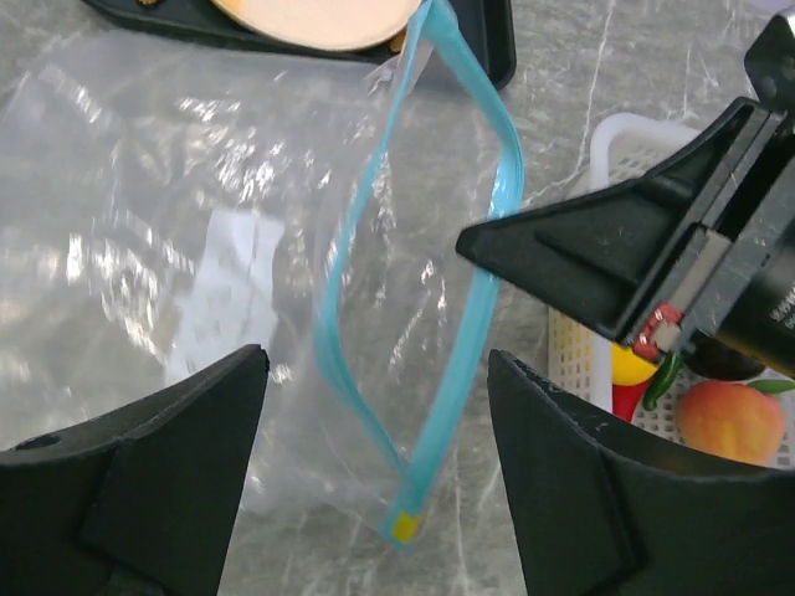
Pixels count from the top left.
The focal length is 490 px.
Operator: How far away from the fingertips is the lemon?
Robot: Around 0.263 meters to the lemon.
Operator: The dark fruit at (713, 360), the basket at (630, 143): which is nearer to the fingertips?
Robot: The basket is nearest.
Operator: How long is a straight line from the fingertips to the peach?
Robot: approx 0.348 meters
